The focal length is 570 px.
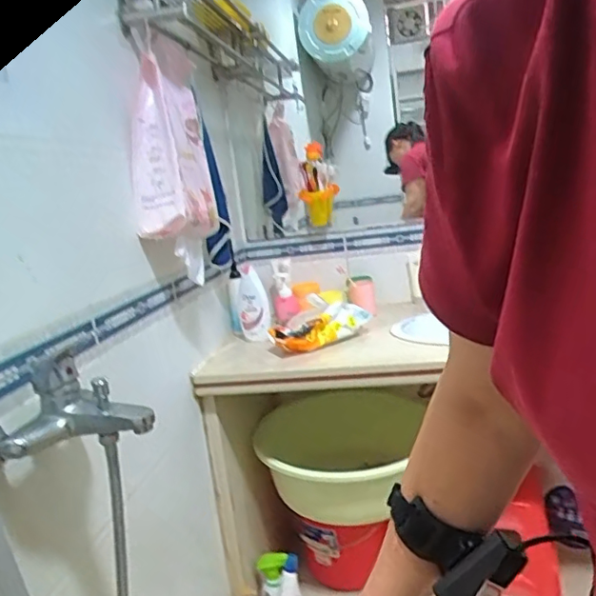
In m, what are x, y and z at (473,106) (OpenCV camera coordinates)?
(0.082, -0.090, 0.266)

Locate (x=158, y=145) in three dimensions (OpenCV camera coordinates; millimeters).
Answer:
(-255, -280, 1040)

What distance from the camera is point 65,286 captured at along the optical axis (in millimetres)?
891

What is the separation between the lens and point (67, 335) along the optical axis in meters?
0.798

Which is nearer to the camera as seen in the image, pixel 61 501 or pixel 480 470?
pixel 480 470

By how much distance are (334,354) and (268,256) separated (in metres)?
0.460

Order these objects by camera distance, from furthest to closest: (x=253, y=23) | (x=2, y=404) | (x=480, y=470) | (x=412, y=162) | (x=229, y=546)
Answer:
(x=412, y=162) → (x=253, y=23) → (x=229, y=546) → (x=2, y=404) → (x=480, y=470)

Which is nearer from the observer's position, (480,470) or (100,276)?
(480,470)

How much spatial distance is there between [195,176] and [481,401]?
0.845m

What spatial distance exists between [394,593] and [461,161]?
35.7 cm

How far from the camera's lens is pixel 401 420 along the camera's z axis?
1562 millimetres

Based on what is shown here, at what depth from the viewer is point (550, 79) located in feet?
0.716

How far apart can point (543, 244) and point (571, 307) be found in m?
0.029

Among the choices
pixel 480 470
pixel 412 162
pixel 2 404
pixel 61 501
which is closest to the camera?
pixel 480 470

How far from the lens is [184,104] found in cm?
113.9

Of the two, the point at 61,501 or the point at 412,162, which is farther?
the point at 412,162

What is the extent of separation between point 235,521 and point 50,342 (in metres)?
0.761

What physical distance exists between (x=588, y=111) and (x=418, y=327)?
1220 mm

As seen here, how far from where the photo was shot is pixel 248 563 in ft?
4.443

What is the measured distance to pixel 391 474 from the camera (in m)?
1.381

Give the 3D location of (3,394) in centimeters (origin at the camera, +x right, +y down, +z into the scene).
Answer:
(-34.0, 11.1, 65.6)

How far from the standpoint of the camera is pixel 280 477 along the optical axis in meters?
1.381

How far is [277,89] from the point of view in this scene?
1978mm
